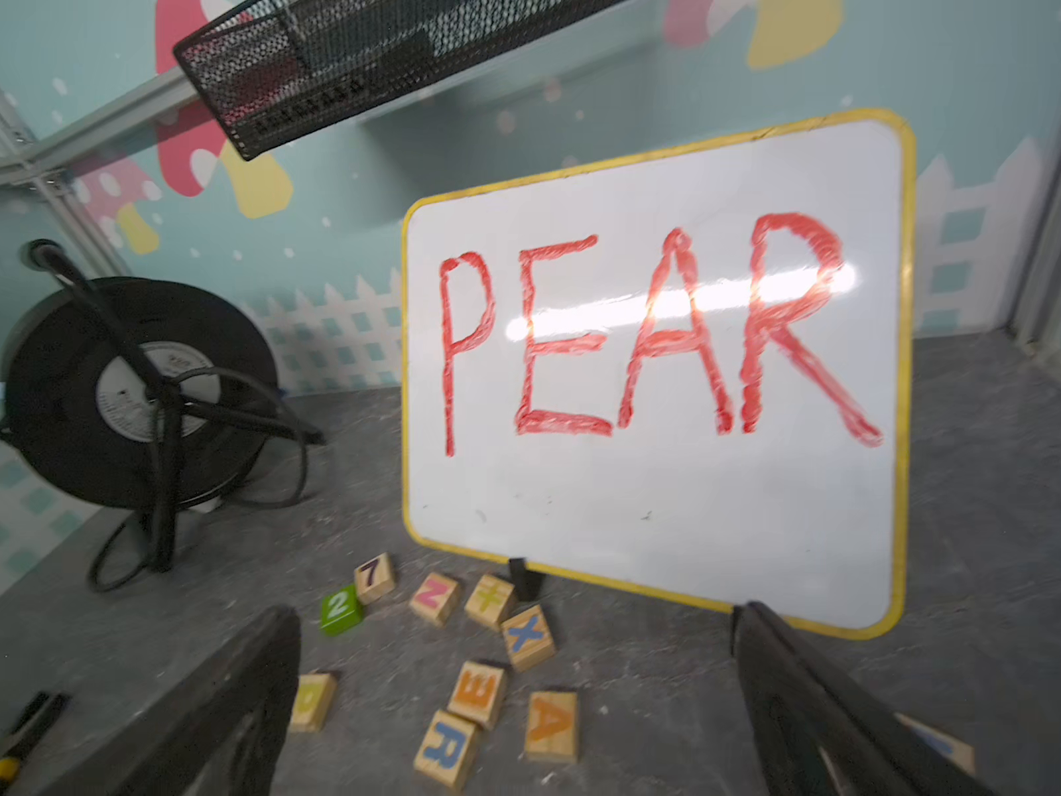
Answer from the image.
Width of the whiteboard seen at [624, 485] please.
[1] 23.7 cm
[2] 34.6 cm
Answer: 2
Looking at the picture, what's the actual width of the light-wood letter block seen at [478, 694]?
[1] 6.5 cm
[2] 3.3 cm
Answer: 2
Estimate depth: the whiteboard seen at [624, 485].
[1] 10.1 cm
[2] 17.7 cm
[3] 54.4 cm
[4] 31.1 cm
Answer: 4
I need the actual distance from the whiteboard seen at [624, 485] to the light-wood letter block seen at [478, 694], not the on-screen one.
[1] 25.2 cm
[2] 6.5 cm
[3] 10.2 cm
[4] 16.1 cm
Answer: 4
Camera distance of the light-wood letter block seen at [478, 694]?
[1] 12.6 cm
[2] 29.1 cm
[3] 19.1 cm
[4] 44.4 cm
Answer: 2
